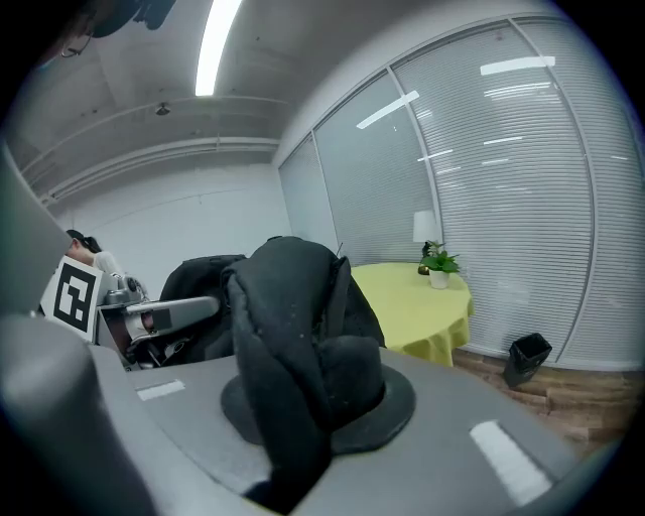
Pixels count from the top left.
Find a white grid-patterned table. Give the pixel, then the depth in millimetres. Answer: I'd need a view that shows the white grid-patterned table, and this one doesn't.
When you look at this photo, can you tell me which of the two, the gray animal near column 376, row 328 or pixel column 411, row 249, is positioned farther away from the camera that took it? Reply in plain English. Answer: I can't tell, because I don't see any gray animal.
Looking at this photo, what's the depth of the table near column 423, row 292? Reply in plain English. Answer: It's roughly 682 mm from the lens.
